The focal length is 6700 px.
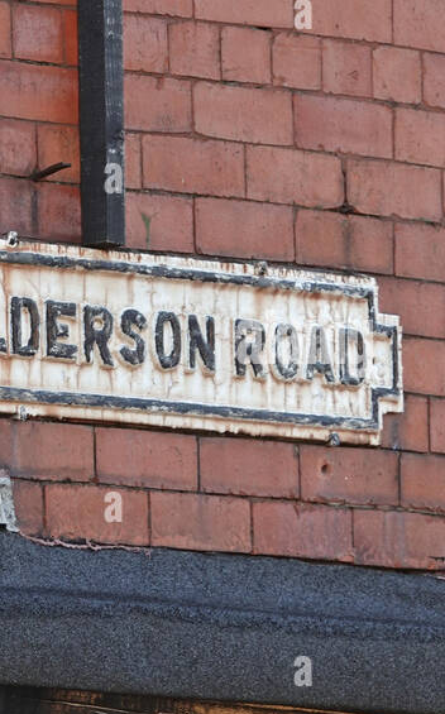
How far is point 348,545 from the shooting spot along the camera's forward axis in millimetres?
19103

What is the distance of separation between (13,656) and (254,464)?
1679 mm

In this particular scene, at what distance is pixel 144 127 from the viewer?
1890cm

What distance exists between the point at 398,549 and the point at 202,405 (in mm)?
912

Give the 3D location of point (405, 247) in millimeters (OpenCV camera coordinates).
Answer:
(535, -322, 19607)

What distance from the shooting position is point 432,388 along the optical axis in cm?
1957

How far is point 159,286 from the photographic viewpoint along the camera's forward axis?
18.6 metres

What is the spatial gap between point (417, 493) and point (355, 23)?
56.1 inches

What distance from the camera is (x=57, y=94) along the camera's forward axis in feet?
61.2

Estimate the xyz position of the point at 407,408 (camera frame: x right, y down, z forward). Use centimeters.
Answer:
(54, 15, 1946)

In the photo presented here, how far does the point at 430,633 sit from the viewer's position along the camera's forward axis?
18.6m

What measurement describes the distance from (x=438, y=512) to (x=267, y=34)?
1472 millimetres

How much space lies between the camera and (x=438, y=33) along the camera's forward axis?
19985 mm

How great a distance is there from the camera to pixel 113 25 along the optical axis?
18.6m

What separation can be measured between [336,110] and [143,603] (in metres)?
2.23

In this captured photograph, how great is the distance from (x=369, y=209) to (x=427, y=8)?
0.76 meters

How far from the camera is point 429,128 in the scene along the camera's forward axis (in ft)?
65.2

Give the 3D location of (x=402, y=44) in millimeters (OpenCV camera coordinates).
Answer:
(534, -925, 19846)
